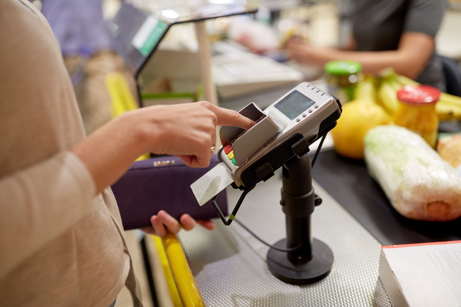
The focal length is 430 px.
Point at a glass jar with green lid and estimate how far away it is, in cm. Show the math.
Location: (343, 78)
Edge pixels: (342, 101), (343, 60)
Span in pixels = √((343 − 342)² + (101 − 60)²) = 41 px
Actual span ≈ 9.9 cm
Distance from the camera = focal length × actual span / span in pixels = 430 × 9.9 / 41 = 103.8 cm
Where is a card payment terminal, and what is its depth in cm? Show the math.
Location: (269, 140)
Edge pixels: (194, 194), (331, 95)
Span in pixels = √((331 − 194)² + (194 − 95)²) = 169 px
Actual span ≈ 20.7 cm
Distance from the camera = focal length × actual span / span in pixels = 430 × 20.7 / 169 = 52.7 cm
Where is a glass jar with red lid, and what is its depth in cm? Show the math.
Location: (418, 111)
Edge pixels: (410, 85), (433, 148)
Span in pixels = √((433 − 410)² + (148 − 85)²) = 67 px
Actual span ≈ 12.2 cm
Distance from the camera = focal length × actual span / span in pixels = 430 × 12.2 / 67 = 78.3 cm
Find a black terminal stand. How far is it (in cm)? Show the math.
Location: (299, 229)
Edge pixels: (297, 156), (300, 283)
Span in pixels = √((300 − 297)² + (283 − 156)²) = 127 px
Actual span ≈ 18.4 cm
Distance from the camera = focal length × actual span / span in pixels = 430 × 18.4 / 127 = 62.3 cm
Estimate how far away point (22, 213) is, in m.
0.388
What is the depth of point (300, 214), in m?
0.596
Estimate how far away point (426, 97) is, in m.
0.768
